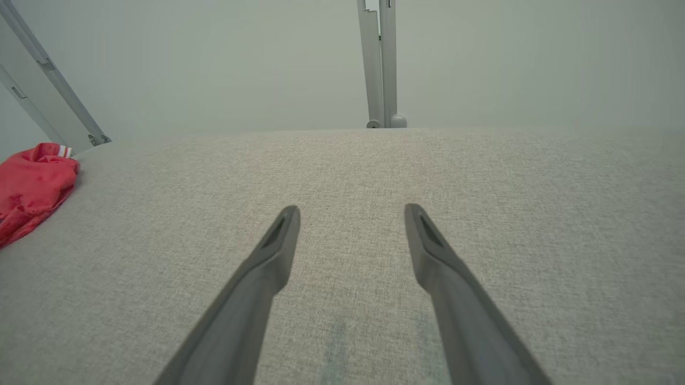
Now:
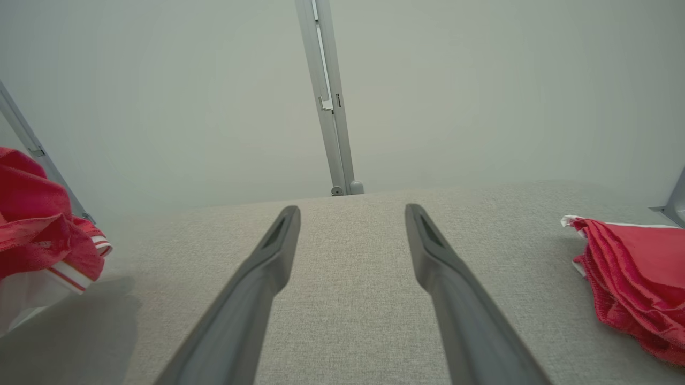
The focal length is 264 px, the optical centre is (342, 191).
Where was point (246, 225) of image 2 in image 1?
[253, 158]
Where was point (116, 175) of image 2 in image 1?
[128, 94]
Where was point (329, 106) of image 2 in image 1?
[375, 6]
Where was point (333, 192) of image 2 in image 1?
[368, 127]
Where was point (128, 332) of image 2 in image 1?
[77, 292]
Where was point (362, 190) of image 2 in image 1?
[404, 125]
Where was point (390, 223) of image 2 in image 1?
[461, 171]
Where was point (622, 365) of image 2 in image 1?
out of view
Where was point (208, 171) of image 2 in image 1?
[224, 93]
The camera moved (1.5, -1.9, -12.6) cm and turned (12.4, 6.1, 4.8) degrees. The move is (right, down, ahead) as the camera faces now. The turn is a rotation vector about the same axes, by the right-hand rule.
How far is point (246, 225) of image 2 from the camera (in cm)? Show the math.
In image 1: (253, 158)
Lens distortion: small
Without the rotation = (253, 158) rotated by (-12.4, -6.1, -4.8) degrees = (220, 224)
Shift in x = 220 - 246 = -26 px
Pixels from centre = 220 - 342 = -122 px
Depth = (focal length * move right - pixels from centre * move ahead) / shift = (264 * 1.5 - (-122) * (-12.6)) / (-26) = (396 - 1537.2) / (-26) = -1141.2 / (-26) = 43.9 cm
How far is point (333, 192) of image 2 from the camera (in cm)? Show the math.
In image 1: (368, 127)
Lens distortion: small
Without the rotation = (368, 127) rotated by (-12.4, -6.1, -4.8) degrees = (336, 185)
Shift in y = 185 - 192 = -7 px, too small to triangulate
Depth ≈ 81.7 cm
